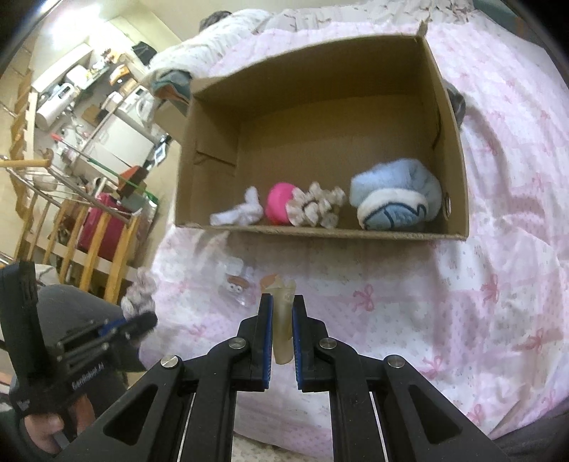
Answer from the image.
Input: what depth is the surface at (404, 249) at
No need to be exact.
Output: 18 cm
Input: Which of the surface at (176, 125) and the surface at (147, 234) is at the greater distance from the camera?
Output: the surface at (147, 234)
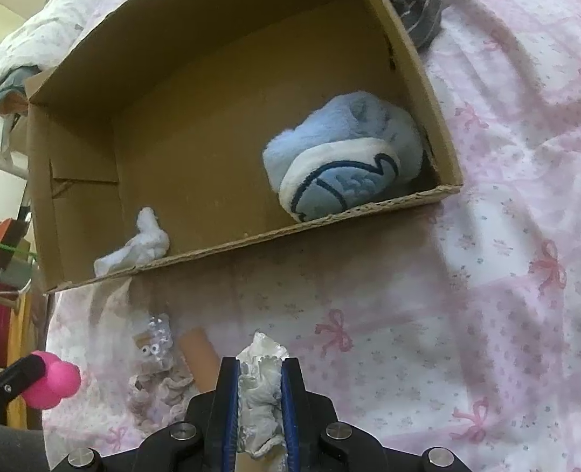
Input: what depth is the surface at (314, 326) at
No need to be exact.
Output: 19 cm
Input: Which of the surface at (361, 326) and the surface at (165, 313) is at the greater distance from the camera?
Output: the surface at (165, 313)
